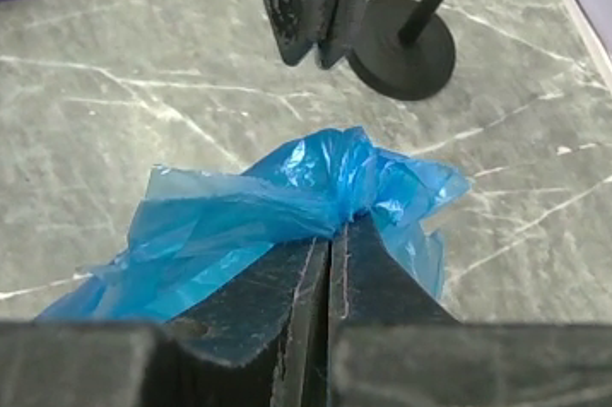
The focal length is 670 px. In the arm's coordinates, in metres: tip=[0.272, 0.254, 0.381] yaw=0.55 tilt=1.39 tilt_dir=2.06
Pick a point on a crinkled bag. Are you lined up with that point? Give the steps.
Crinkled bag: at (308, 197)
Spot straight below the gripper: (191, 399)
Gap right in the picture ≈ -0.008 m, after correcting for the viewing angle (in raw pixels, the point is right of the landing spot)
Gap up in the picture ≈ -0.002 m
Picture right, in the arm's axes = (cos(yaw), sin(yaw)) = (cos(0.55), sin(0.55)) = (0.853, 0.523)
Picture up, in the arm's axes = (-sin(yaw), cos(yaw)) = (-0.523, 0.853)
Move = gap right × picture right + gap up × picture up = -0.008 × (0.853, 0.523) + (-0.002) × (-0.523, 0.853) = (-0.006, -0.006) m
Target = tip + move = (0.272, 0.254) + (-0.006, -0.006) = (0.266, 0.248) m
Distance to move = √((-0.006)² + (-0.006)²) = 0.008 m
Lined up (within 0.02 m)? 0.008 < 0.02, so yes
